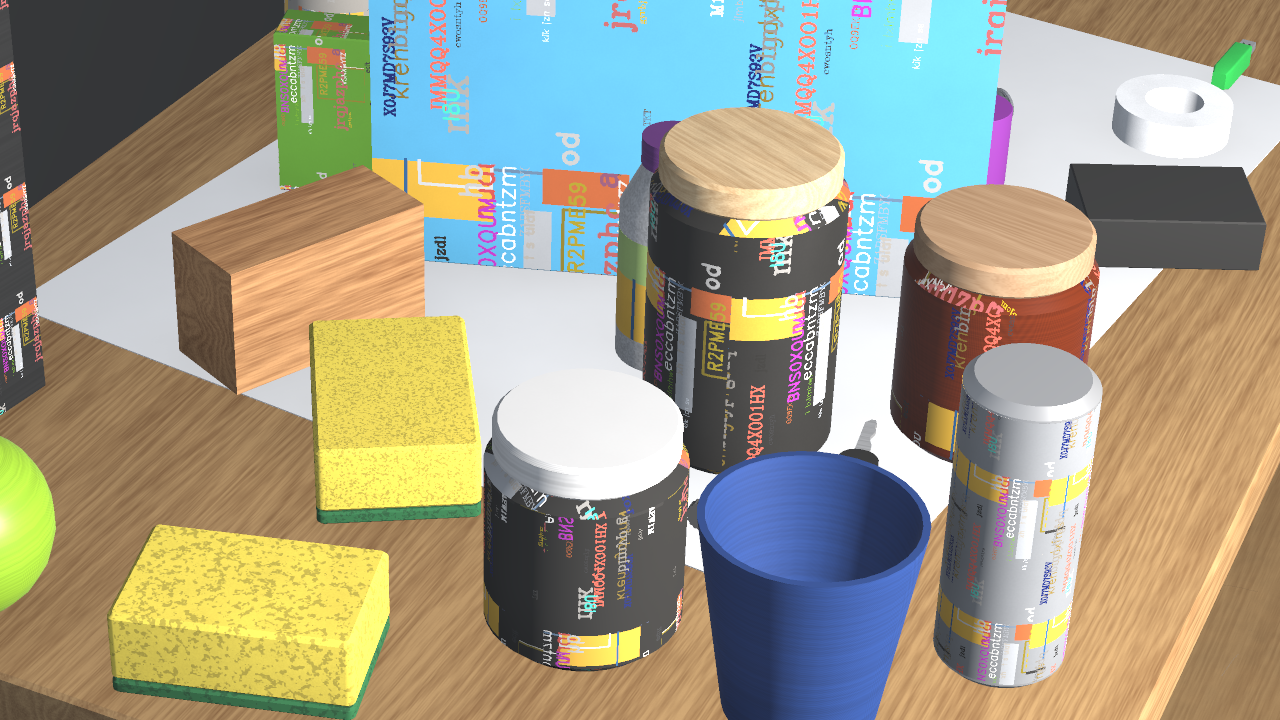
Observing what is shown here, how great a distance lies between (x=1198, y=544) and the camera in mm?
1184

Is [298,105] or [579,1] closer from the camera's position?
[579,1]

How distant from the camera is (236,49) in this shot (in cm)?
192.8

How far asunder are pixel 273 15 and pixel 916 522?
1.035 metres

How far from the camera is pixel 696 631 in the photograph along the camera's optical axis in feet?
3.678

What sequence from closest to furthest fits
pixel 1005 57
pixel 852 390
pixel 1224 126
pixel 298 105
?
pixel 852 390 → pixel 298 105 → pixel 1224 126 → pixel 1005 57

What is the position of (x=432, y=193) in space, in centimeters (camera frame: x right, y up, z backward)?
(-10.1, 8.1, -134.5)

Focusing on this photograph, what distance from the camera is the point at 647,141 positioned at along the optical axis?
123.9 cm

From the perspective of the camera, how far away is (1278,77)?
5.168ft

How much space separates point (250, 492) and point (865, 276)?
1.090 feet

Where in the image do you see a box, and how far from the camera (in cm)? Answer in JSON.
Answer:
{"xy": [1169, 215], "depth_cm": 137.4}

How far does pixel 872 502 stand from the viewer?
1071mm

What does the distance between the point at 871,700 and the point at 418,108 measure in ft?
1.356

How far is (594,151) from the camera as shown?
1.324 meters

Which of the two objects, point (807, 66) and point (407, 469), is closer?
point (407, 469)

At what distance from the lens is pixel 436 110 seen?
1320 mm

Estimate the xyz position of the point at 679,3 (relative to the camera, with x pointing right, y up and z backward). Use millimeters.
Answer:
(18, 166, -1278)

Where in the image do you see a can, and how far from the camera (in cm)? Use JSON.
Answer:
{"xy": [1016, 513], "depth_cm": 104.7}

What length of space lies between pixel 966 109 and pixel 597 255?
196mm
